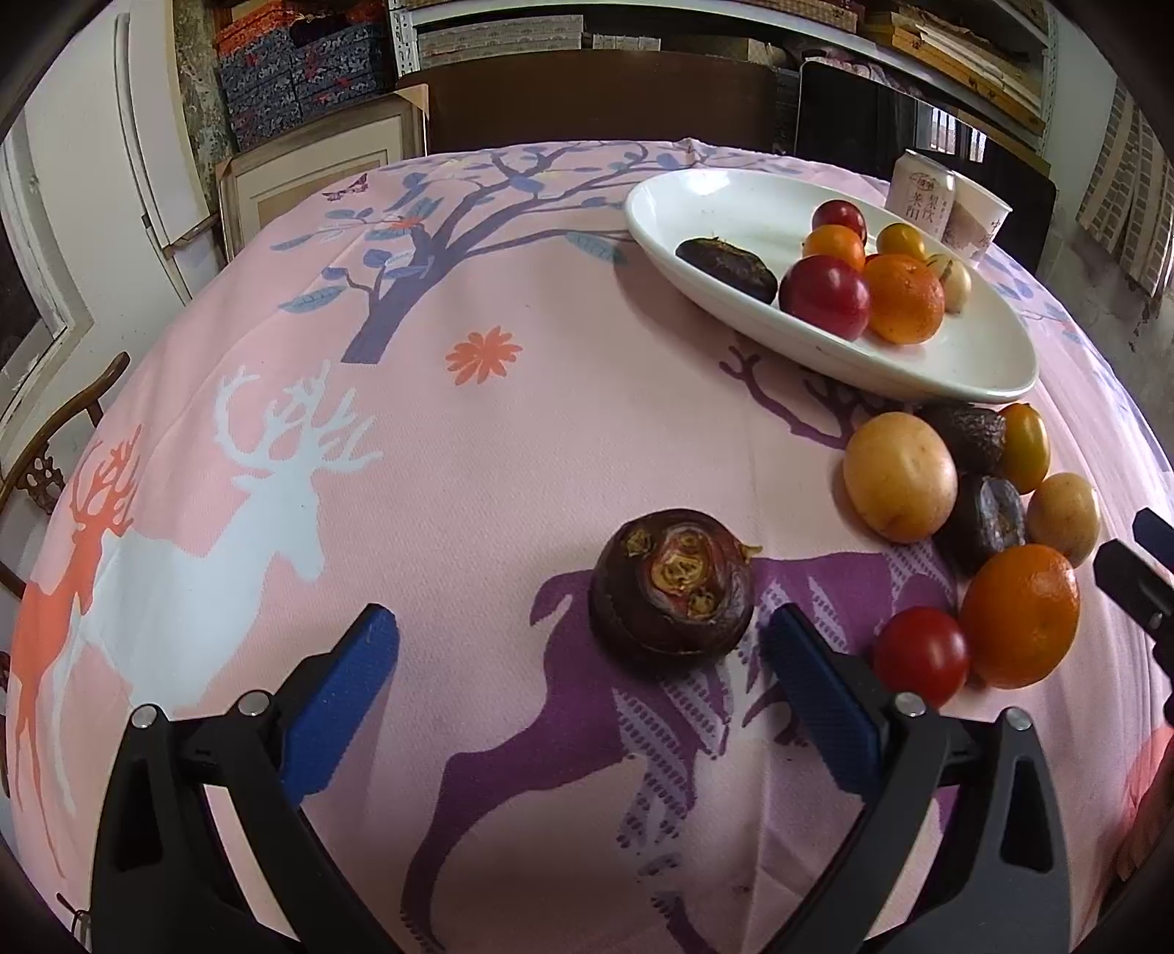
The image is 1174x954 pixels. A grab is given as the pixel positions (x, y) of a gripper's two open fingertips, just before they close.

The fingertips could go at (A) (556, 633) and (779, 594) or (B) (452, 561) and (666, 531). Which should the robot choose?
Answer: A

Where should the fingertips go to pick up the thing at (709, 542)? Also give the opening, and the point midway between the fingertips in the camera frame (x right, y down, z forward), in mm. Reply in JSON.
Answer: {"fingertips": [[562, 553], [777, 644]], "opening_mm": 64, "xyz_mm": [23, 31, 114]}

